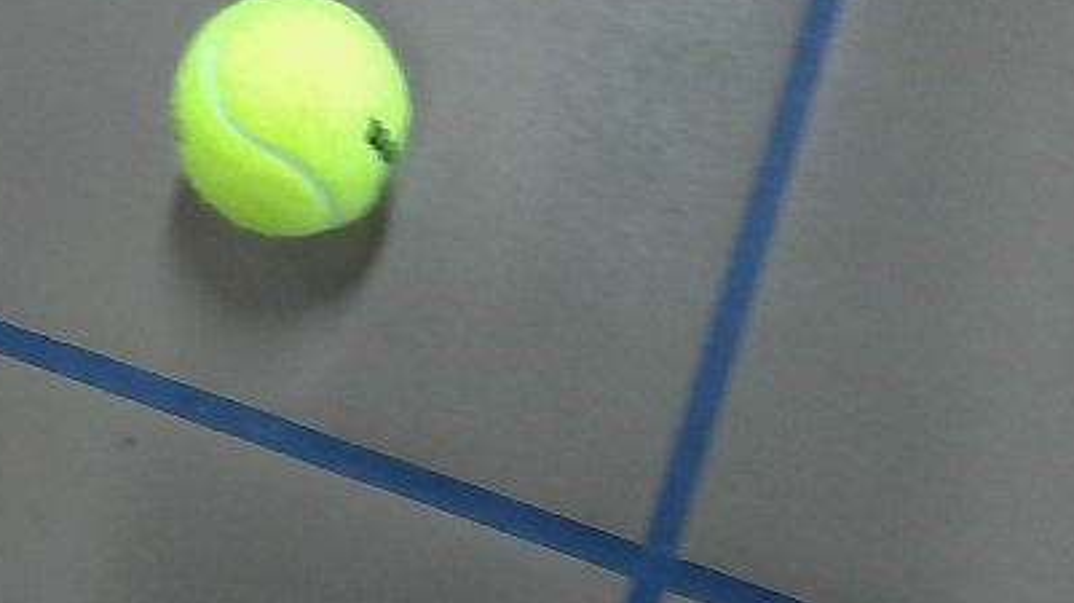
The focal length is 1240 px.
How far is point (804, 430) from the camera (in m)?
0.362
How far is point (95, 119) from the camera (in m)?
0.391
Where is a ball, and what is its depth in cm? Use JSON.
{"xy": [290, 87], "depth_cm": 32.2}
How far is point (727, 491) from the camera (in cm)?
36.0
